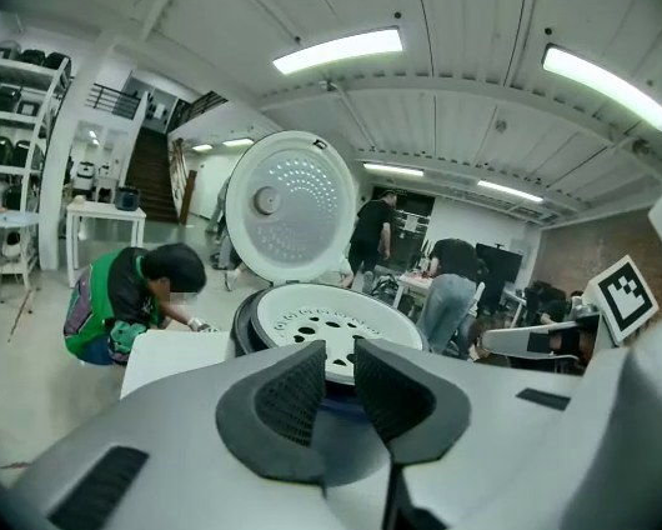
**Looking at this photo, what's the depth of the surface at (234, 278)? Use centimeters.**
254.8

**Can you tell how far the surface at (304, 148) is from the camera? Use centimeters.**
28.2

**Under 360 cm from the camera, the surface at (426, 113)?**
yes

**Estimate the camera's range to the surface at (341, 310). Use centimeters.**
31.7

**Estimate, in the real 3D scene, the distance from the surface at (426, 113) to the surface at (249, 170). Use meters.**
2.800

